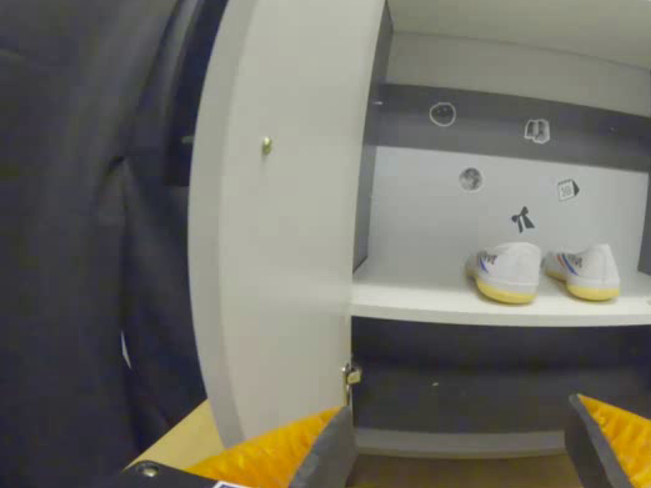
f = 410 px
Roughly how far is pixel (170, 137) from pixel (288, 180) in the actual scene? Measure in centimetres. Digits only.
95.3

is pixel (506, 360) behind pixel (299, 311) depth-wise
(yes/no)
yes

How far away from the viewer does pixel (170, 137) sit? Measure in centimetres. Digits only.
103.6

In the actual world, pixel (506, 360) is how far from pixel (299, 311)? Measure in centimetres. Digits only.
59.7

